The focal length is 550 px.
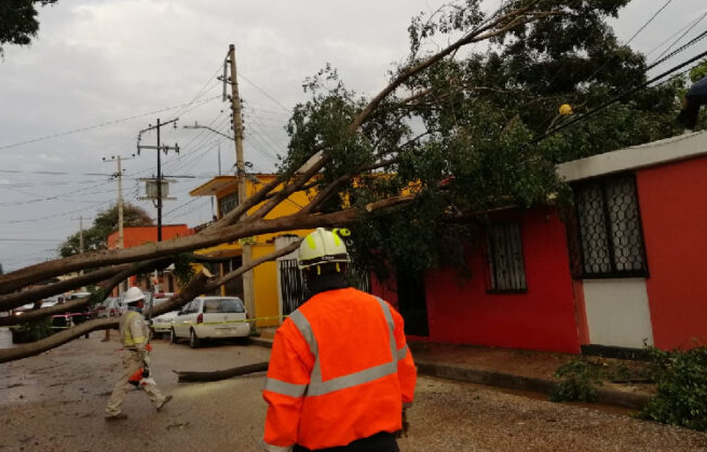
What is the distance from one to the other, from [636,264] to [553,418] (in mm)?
3304

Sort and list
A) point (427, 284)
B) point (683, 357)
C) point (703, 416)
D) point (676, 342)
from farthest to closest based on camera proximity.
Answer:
point (427, 284) > point (676, 342) > point (683, 357) > point (703, 416)

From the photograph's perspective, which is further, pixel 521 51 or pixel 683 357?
pixel 521 51

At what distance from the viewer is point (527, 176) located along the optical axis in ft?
26.9

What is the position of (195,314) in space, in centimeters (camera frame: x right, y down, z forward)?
(-476, 268, 1653)

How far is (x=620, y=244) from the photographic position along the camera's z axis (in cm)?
843

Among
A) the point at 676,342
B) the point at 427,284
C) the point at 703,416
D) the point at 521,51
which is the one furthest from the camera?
the point at 521,51

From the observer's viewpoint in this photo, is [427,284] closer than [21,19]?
No

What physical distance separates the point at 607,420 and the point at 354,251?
214 inches

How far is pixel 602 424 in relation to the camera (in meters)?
5.64

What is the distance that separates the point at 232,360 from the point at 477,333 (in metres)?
5.73

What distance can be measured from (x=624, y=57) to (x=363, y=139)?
10.2m

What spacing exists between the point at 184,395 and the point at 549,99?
8.63 meters

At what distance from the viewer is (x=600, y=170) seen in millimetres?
8396

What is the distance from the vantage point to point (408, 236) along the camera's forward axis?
8.59 metres

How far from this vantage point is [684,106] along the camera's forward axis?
724 centimetres

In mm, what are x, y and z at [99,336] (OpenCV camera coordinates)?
(-11775, 5110, 25368)

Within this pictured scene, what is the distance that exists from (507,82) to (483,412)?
895 cm

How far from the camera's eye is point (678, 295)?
297 inches

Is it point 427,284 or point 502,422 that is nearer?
point 502,422

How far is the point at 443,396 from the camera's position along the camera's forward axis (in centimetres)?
770

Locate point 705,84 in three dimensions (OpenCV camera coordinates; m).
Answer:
(4.49, -1.80, 7.02)

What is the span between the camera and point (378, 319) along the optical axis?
8.66 feet
